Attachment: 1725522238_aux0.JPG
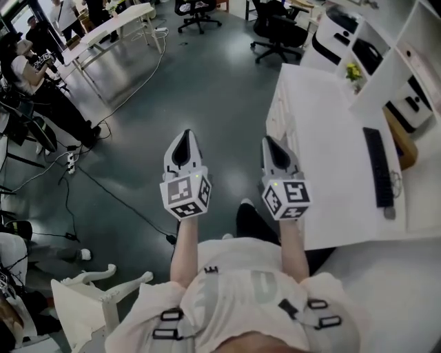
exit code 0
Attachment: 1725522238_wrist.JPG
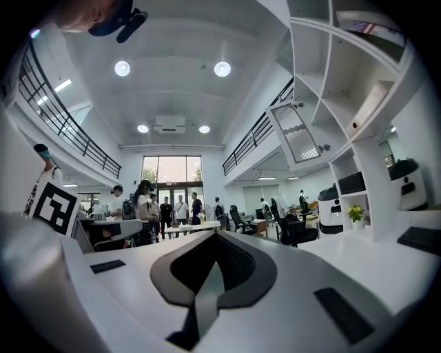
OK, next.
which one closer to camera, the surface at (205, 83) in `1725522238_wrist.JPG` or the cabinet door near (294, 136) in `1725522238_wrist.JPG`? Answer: cabinet door near (294, 136) in `1725522238_wrist.JPG`
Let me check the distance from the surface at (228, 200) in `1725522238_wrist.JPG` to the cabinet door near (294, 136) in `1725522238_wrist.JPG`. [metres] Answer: 5.48
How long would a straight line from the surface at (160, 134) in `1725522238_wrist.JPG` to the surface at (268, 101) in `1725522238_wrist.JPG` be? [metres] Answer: 5.76
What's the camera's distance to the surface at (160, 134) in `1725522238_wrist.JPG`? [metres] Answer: 5.48
